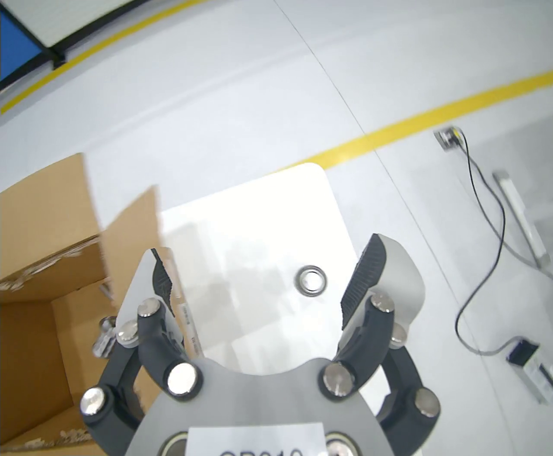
### Estimate how far the box at pixel column 43, row 216 lies from the surface at column 418, row 166 in the physical scene. [cm] No need to be exact.
125

### Depth to the box at pixel column 43, row 216, please. [cm] No need to be exact.
25

### Less than 60 cm from the camera: is that where the silver cylinder at pixel column 101, row 338 is? Reply YES or NO.
YES

